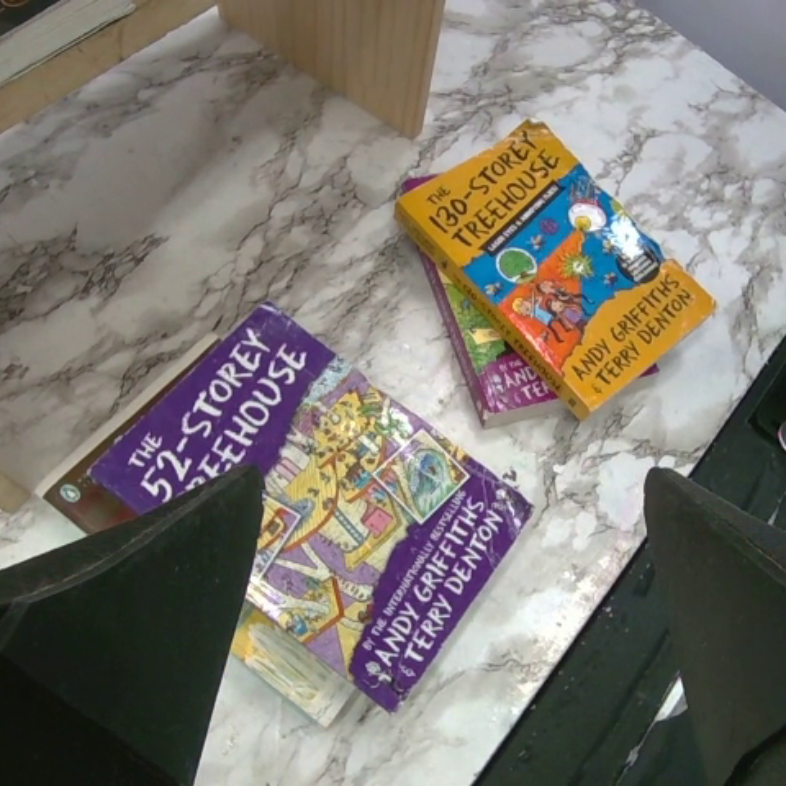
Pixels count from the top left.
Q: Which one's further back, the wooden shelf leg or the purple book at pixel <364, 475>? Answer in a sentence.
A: The wooden shelf leg lies farther out.
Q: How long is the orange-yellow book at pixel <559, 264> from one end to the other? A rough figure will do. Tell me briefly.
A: 8 inches.
